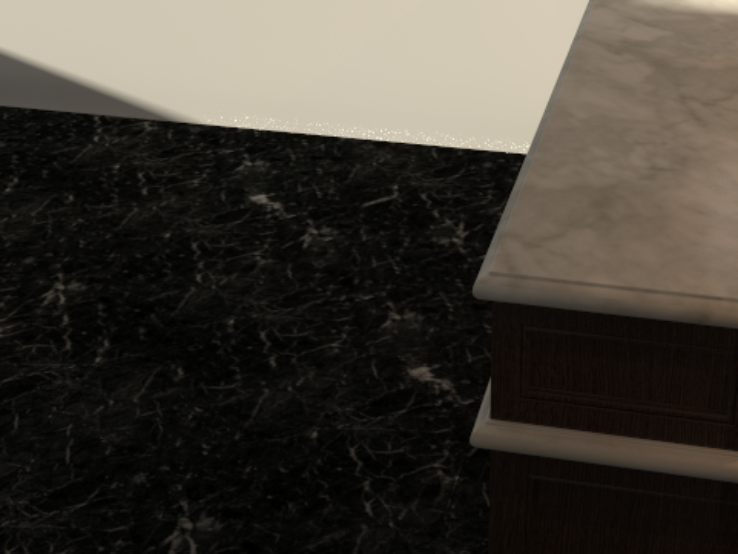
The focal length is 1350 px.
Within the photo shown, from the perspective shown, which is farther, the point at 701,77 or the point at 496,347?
the point at 701,77

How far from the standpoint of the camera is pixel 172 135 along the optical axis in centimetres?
462

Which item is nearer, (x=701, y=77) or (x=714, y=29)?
(x=701, y=77)

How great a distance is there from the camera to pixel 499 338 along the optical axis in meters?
1.46

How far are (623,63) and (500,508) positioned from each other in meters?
0.74

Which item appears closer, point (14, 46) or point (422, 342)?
point (422, 342)

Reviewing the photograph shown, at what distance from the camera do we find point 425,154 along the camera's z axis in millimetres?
4447

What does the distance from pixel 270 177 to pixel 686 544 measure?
2900mm

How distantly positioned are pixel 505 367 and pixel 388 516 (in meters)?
1.41

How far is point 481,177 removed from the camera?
4279 mm

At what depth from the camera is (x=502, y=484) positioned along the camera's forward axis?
1562 mm

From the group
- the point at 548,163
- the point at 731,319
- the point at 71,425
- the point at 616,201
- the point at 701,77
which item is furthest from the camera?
the point at 71,425

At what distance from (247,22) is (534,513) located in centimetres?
316

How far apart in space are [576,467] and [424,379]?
174 centimetres

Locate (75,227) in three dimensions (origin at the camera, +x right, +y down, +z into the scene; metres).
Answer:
(-0.85, -0.15, 4.01)

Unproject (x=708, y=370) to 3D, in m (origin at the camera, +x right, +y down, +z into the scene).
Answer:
(0.35, 0.10, 1.43)

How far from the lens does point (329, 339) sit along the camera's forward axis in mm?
3431

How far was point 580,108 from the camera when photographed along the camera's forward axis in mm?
1827

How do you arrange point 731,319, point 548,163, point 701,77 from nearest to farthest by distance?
point 731,319 < point 548,163 < point 701,77

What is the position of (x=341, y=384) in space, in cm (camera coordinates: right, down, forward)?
(-6, 25, 325)

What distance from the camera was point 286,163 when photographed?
14.4 ft

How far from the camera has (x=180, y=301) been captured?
3614 mm

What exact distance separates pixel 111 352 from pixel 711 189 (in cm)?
210
